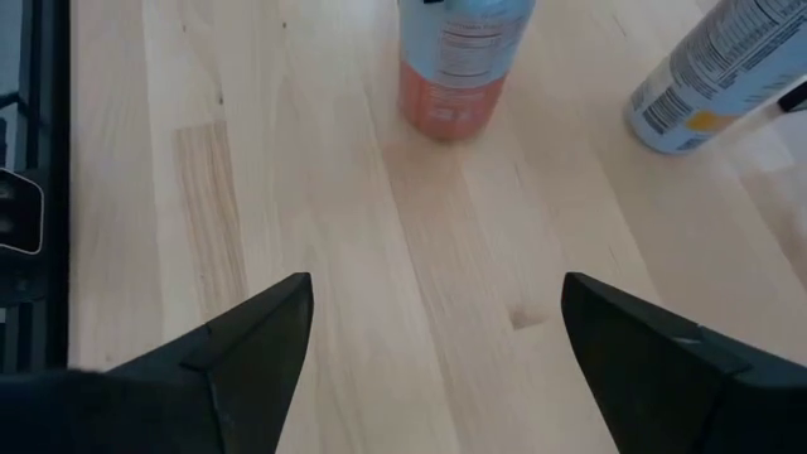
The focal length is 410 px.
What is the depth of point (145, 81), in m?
0.272
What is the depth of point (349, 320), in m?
0.228
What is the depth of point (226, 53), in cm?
28.3
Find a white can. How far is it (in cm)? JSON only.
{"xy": [738, 58], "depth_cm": 20.5}
